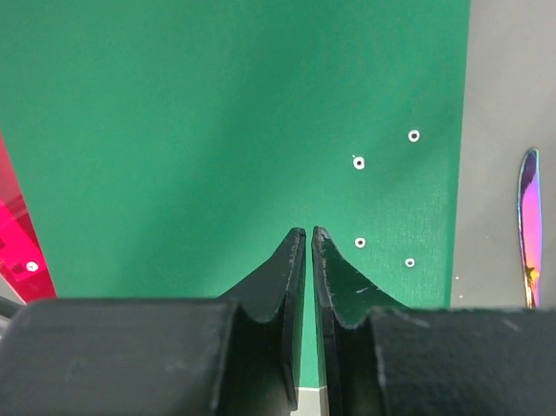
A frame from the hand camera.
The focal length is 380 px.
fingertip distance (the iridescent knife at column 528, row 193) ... 9.8 inches
